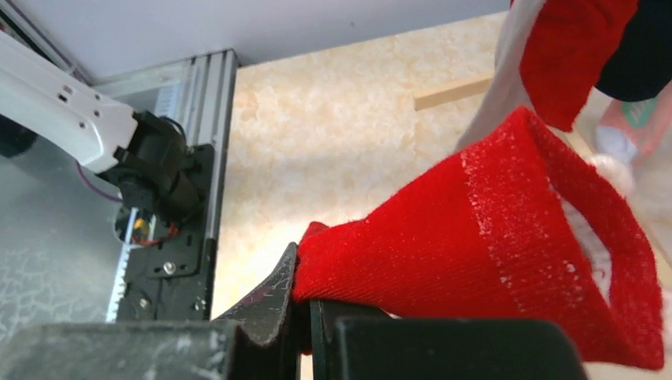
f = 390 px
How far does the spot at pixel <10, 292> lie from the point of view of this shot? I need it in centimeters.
48.9 centimeters.
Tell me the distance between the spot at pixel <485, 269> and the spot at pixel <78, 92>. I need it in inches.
16.0 inches.
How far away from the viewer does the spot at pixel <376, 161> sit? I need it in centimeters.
49.5 centimeters.
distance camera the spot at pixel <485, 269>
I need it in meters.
0.074 meters.
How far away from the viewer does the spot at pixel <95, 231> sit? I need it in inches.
20.4 inches.
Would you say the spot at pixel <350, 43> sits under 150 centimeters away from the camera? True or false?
True.
